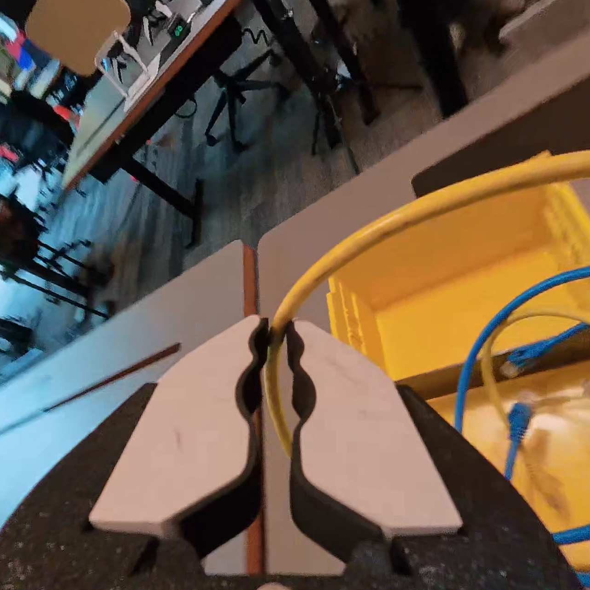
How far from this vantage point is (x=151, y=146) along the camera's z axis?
245.0 centimetres

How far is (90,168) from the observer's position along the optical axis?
1824 millimetres

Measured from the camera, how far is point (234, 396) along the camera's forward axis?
8.6 centimetres

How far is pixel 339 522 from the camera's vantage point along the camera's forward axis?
0.062m

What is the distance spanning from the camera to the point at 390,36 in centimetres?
202.5

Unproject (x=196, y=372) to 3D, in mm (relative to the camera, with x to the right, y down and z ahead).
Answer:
(-27, 21, 94)

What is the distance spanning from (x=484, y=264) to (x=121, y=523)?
435 millimetres

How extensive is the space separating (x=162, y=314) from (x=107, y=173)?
4.669 feet

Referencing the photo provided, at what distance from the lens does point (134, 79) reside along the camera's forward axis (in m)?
1.706

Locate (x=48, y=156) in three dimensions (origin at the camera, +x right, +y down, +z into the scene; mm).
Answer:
(-2563, -1363, 3966)

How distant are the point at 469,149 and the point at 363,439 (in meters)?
0.523

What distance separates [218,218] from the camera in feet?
7.461

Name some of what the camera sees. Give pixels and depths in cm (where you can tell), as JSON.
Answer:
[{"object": "yellow bin", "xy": [456, 255], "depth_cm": 40.8}, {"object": "yellow ethernet cord", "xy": [462, 196]}]

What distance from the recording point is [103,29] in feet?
4.861
